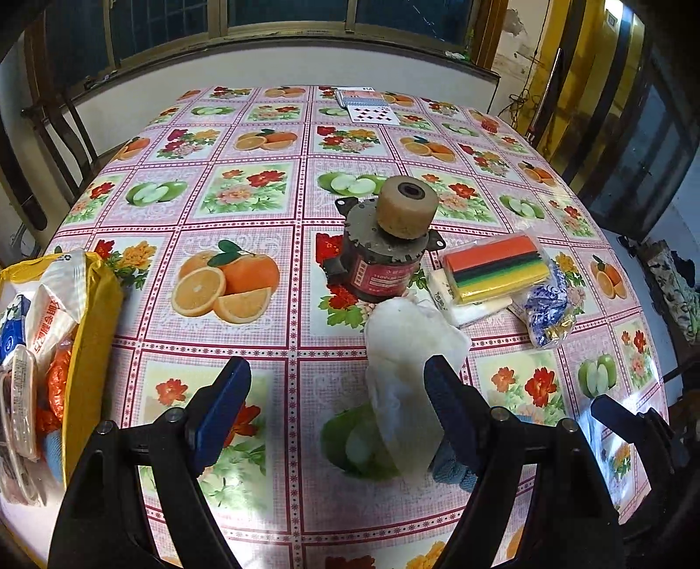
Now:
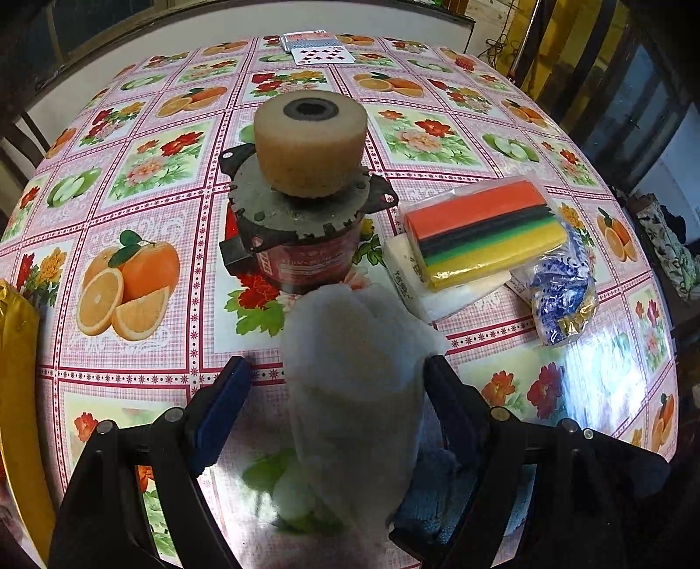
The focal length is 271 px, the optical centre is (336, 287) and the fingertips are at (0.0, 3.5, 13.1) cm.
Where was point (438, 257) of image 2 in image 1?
[465, 282]
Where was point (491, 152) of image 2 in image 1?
[505, 212]
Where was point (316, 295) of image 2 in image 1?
[391, 302]
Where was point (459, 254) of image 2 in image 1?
[479, 281]
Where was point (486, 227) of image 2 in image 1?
[497, 265]
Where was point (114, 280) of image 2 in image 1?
[216, 276]
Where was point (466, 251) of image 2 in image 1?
[483, 280]
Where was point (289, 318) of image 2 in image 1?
[371, 314]
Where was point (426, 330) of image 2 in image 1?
[458, 332]
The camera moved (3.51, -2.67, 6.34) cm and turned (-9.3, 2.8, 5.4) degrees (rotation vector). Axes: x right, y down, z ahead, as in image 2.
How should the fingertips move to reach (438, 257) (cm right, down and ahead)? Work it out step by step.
Match in image 1: (465, 282)
Lens distortion: small
With the camera's turn undone = (465, 282) rotated by (9.3, -2.8, -5.4) degrees = (448, 227)
Disparity in y = 227 - 257 = -30 px
Pixels from centre = 227 - 287 = -60 px
Depth = (focal length * move down - pixels from centre * move ahead) / disparity = (271 * (-2.67) - (-60) * 6.34) / (-30) = (-723.57 - (-380.4)) / (-30) = -343.17 / (-30) = 11.4 cm
Right of the camera ≈ 4.6 cm
Down from the camera ≈ -1.3 cm
Offset = (right, down, depth) - fingertips = (4.6, -1.3, 11.4) - (0.0, 3.5, 13.1) = (4.6, -4.8, -1.7) cm
Is that point where the fingertips would close? no
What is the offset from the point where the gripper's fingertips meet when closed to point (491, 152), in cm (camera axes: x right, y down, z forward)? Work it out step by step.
Match in image 1: (505, 212)
Lens distortion: too large to triangulate
Depth by eye ≈ 21.6 cm
Right of the camera ≈ 15.7 cm
Down from the camera ≈ -13.6 cm
Offset = (right, down, depth) - fingertips = (15.7, -13.6, 21.6) - (0.0, 3.5, 13.1) = (15.7, -17.1, 8.5) cm
Is that point where the fingertips would close? no
